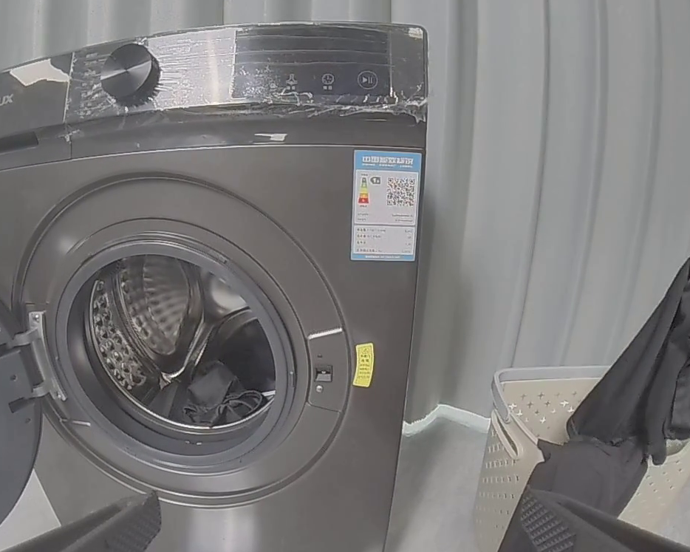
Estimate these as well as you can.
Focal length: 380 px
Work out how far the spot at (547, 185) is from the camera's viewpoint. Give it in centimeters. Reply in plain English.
The spot at (547, 185) sits 96.3cm from the camera.
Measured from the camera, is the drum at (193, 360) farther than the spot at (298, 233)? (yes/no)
yes
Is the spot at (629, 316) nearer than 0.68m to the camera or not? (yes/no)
no
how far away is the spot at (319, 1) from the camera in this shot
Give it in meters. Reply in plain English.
Looking through the camera, the spot at (319, 1) is about 0.811m away.
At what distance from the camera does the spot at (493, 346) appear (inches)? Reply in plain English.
Along the camera's viewing axis, the spot at (493, 346) is 41.0in out.
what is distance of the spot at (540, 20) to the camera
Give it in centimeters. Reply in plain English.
The camera is separated from the spot at (540, 20) by 79.1cm.
